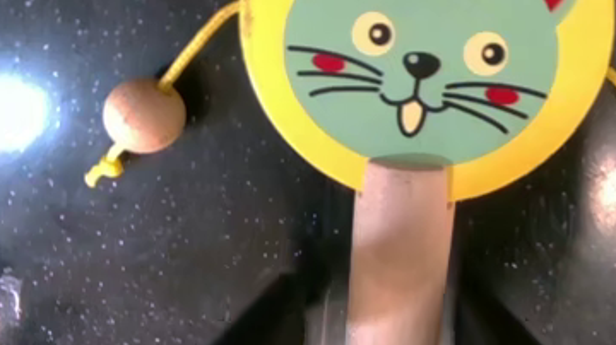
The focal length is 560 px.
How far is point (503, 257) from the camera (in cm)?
9.4
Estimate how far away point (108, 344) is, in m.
0.104
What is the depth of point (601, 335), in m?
0.096
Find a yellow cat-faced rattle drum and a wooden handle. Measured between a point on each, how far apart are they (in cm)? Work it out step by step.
Yellow cat-faced rattle drum: at (425, 9), depth ~ 7.0 cm
Wooden handle: at (401, 202), depth ~ 7.4 cm
Difference in the image plane ~ 2.5 cm
Depth difference = 7.4 - 7.0 = 0.4 cm
Distance = sqrt(difference in the image plane**2 + depth difference**2) = sqrt(2.5**2 + 0.4**2) = 2.5 cm
